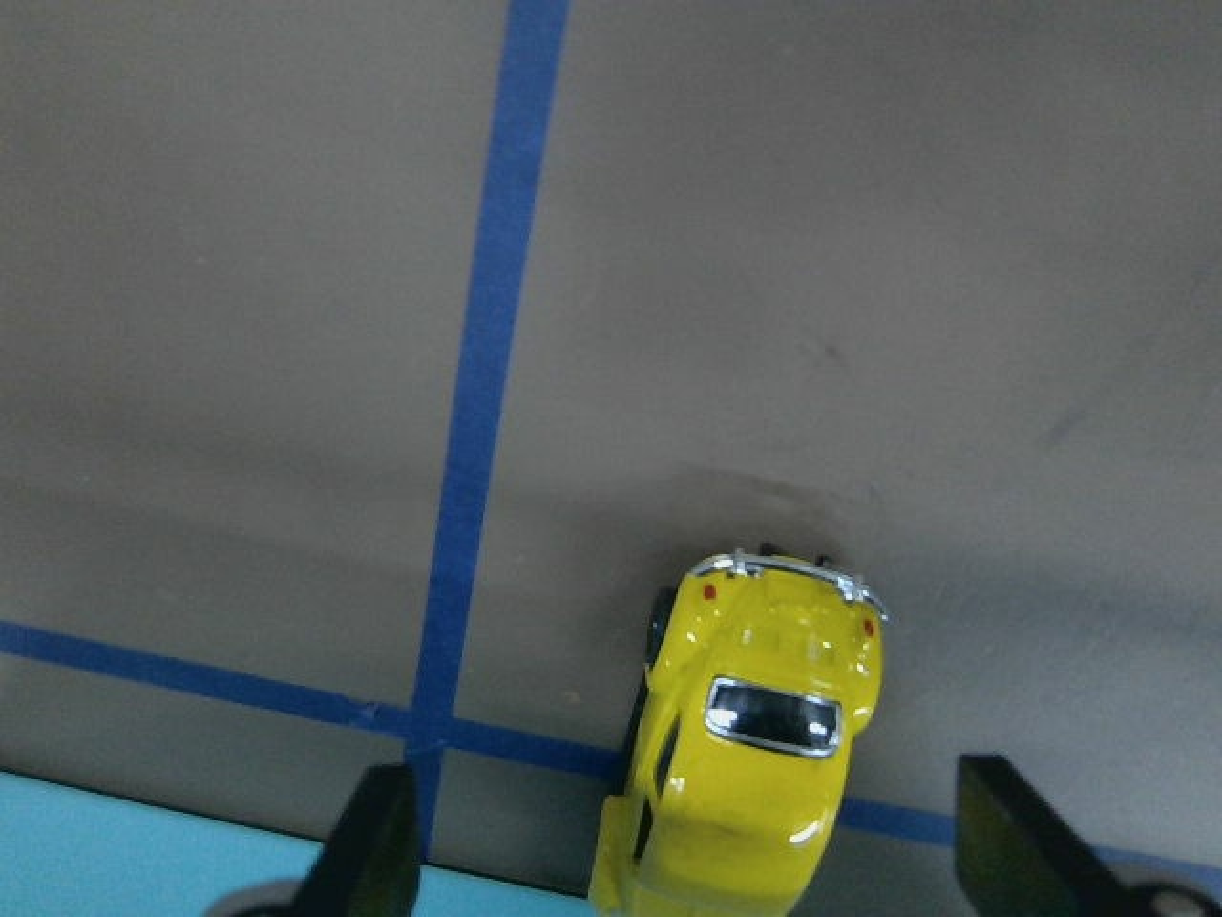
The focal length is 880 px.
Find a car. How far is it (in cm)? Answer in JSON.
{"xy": [757, 698], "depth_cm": 16.4}
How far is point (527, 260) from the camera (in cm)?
17.0
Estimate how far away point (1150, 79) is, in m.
0.149
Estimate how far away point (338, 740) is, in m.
0.223
